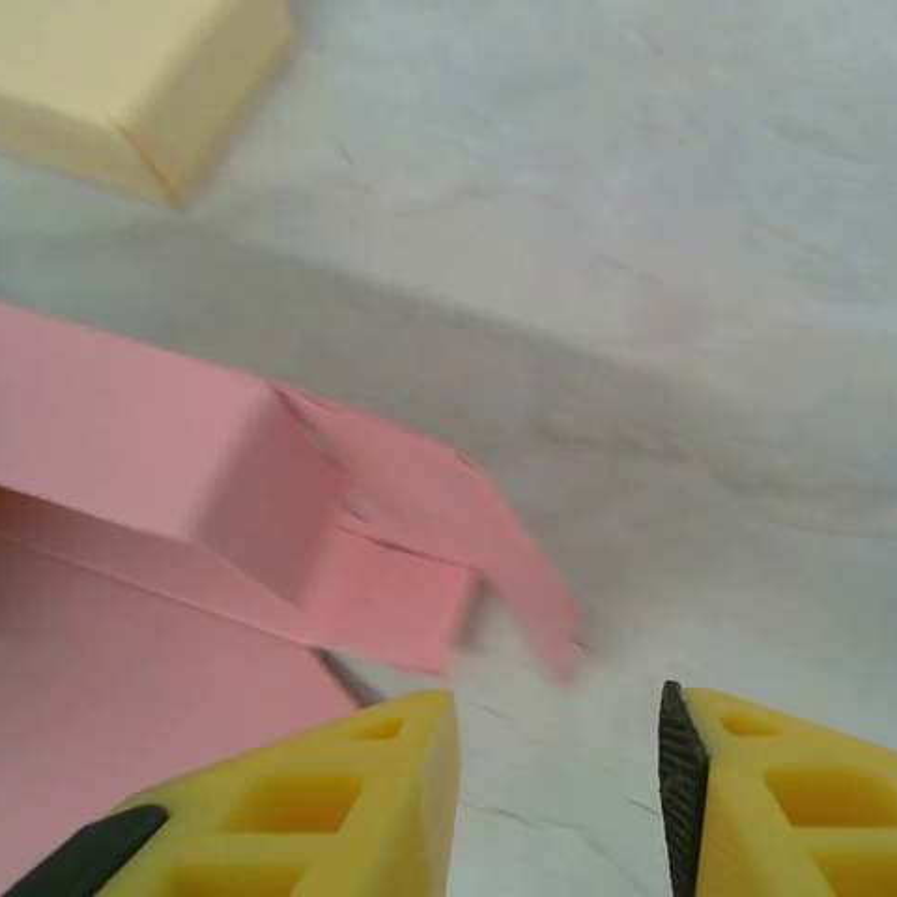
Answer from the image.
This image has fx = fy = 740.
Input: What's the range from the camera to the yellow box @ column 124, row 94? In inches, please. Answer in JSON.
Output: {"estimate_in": 10.9}
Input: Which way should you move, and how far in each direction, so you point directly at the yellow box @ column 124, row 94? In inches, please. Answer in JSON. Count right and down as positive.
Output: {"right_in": -6.5, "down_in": -2.8}
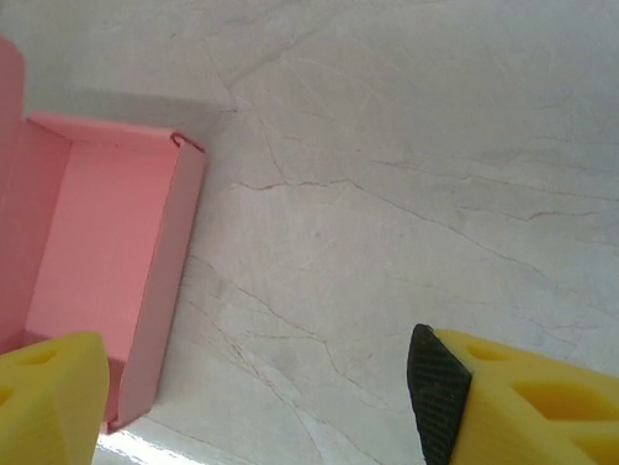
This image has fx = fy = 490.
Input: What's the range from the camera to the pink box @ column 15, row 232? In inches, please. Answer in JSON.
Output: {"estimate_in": 11.4}
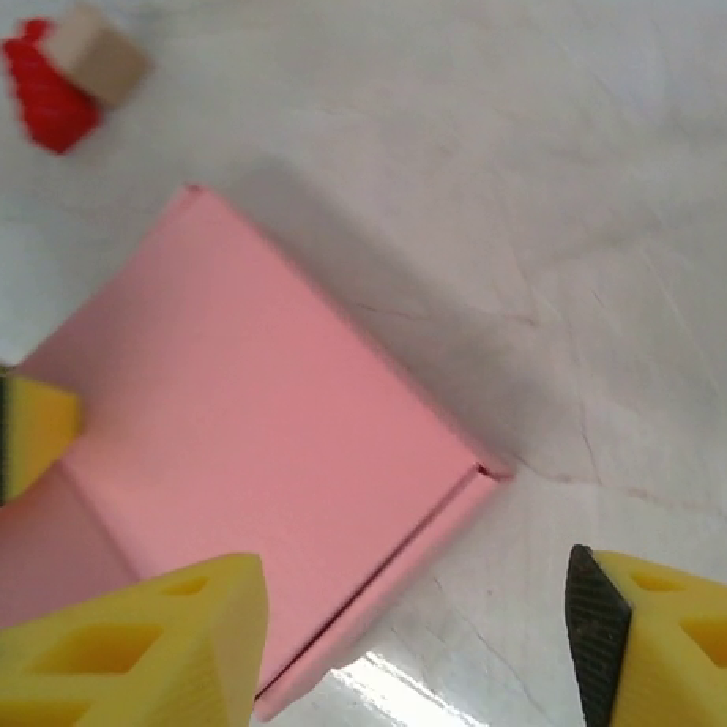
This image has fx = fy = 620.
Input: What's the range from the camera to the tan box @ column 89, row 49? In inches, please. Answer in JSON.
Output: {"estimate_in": 11.1}
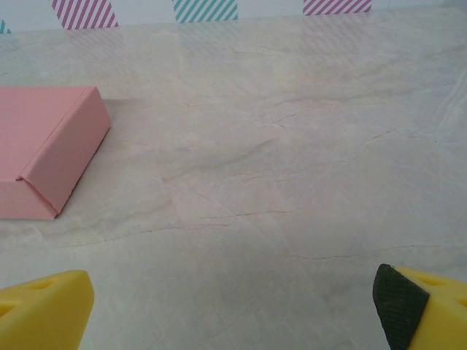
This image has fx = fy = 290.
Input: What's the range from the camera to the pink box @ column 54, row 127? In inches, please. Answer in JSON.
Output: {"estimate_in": 8.1}
